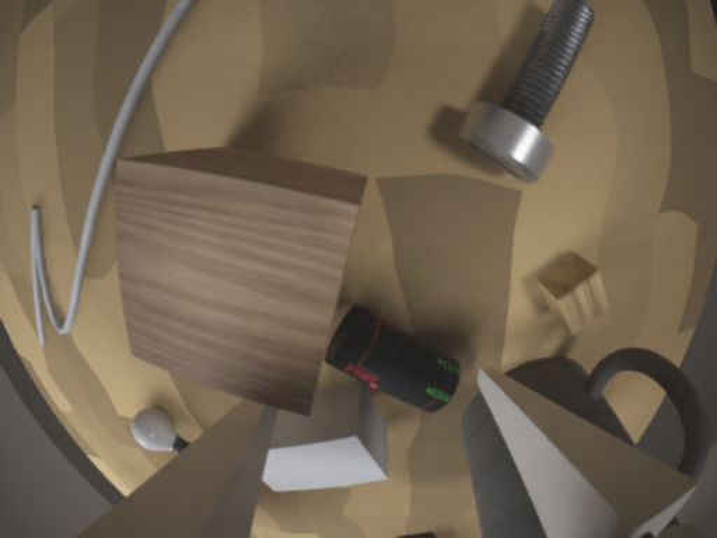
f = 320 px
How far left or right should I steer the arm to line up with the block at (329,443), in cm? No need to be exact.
left by 2

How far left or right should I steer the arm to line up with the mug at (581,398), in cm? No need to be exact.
right by 9

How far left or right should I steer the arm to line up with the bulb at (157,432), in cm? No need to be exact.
left by 13

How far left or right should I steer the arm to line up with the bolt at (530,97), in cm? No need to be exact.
right by 4

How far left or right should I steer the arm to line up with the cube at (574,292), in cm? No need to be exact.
right by 7

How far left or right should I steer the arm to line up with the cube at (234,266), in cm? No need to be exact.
left by 4

